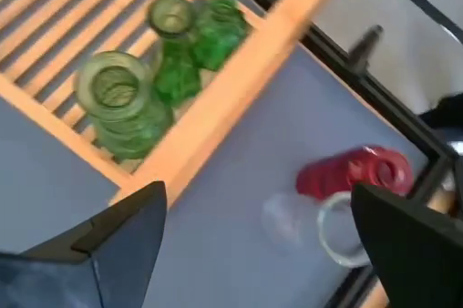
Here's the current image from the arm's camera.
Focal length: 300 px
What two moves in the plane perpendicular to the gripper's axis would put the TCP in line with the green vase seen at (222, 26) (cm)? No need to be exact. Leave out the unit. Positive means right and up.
(-2, 6)
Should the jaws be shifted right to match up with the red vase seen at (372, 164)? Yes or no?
yes
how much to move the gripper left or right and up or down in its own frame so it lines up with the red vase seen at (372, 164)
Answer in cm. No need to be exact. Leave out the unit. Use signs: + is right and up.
(9, -3)
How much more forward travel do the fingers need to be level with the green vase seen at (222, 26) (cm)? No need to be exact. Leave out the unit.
23
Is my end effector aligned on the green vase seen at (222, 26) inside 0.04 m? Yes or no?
no
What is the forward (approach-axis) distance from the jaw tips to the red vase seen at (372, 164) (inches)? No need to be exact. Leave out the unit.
4
